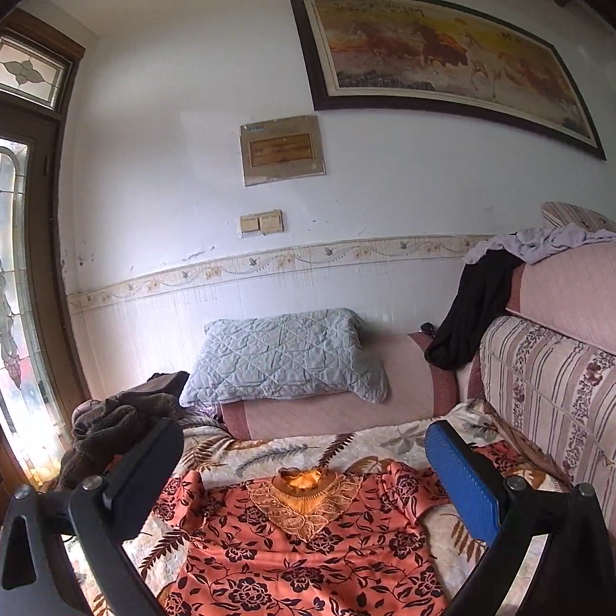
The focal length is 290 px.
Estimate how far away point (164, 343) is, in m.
1.216
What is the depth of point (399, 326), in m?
1.149
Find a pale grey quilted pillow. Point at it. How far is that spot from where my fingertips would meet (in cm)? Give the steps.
Where the fingertips would meet: pixel (304, 414), depth ≈ 12.9 cm
Pale grey quilted pillow: pixel (308, 354), depth ≈ 89.2 cm
Ahead = object depth - fingertip depth = 89.2 - 12.9 = 76.3 cm
Right of the fingertips ≈ 1.9 cm
Down from the fingertips ≈ 2.6 cm
Straight-line distance = √(ahead² + right² + down²) = √(76.3² + 1.9² + 2.6²) = 76.4 cm
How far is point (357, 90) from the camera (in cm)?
89.5
